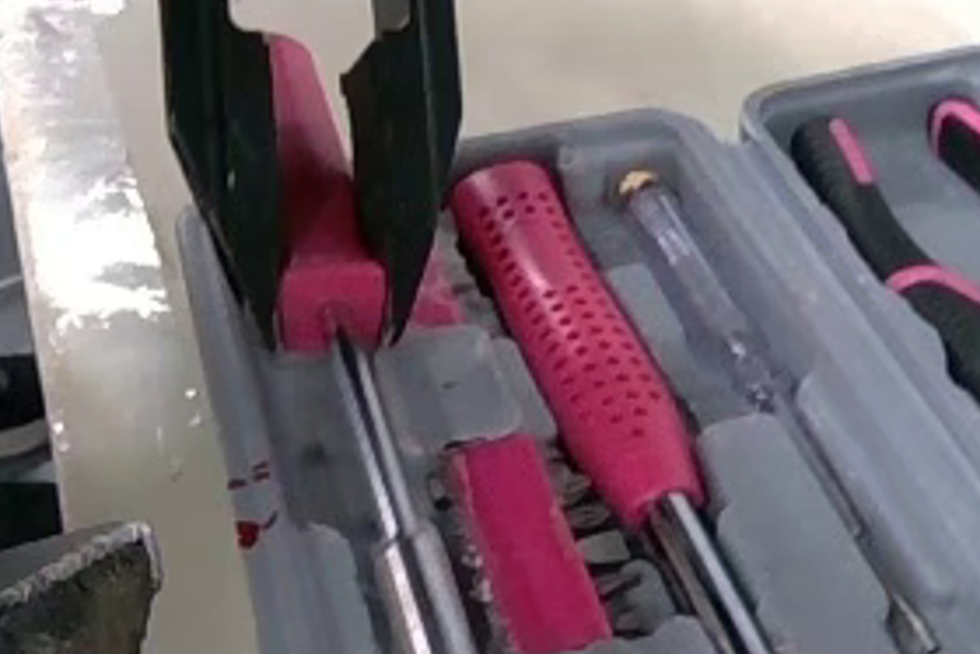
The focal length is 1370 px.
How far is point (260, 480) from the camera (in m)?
0.238
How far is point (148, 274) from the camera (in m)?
0.310
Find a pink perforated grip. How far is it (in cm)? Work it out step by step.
Position in the image: (589, 361)
Endpoints: (530, 367), (624, 319)
Size in the image = √((624 - 530)² + (367 - 319)²) = 106 px
True size ≈ 2.1 cm
Depth = focal length × true size / size in the image = 1370 × 2.1 / 106 = 27.1 cm
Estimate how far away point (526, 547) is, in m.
0.226
